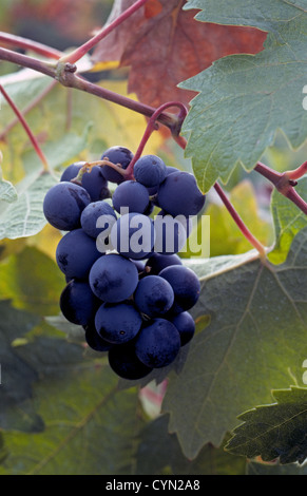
Could you tell me how long the grape cluster at pixel column 128, row 259 is in the real world?

72 mm.

What gripper opening do I need for the single round grape at pixel column 65, row 205?

15 mm.

What's the camera's distance to the single round grape at pixel column 65, row 205?

256 mm.

Guess how far the red vine stem at pixel column 236, row 216 is from the lens.

293 mm.

The red vine stem at pixel column 236, row 216 length?

55 mm.

